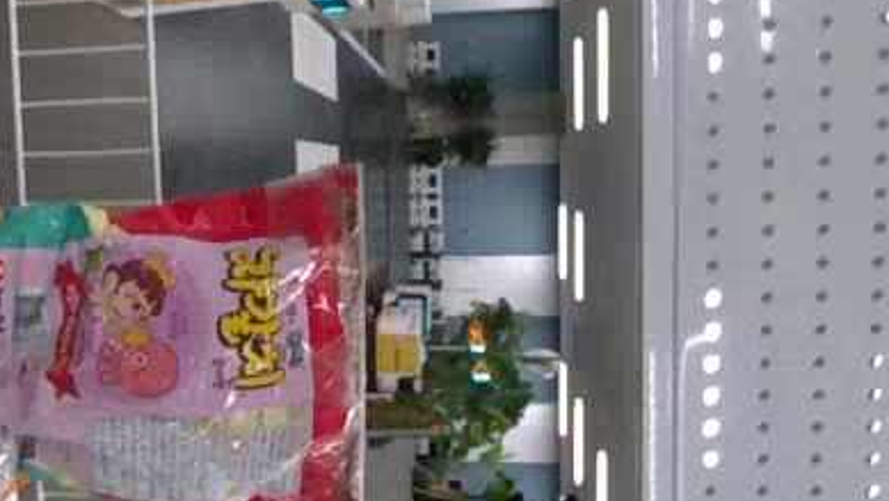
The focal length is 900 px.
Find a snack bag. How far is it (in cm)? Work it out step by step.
Position in the image: (163, 353)
Opposite edges: (126, 212), (143, 500)
Size in pixels = sqrt((143 - 126)**2 + (500 - 212)**2) = 289 px
Physical size ~ 13.4 cm
Depth = focal length * physical size / size in pixels = 900 * 13.4 / 289 = 41.7 cm
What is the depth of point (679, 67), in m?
0.424
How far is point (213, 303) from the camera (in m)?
0.399
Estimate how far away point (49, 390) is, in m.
0.394
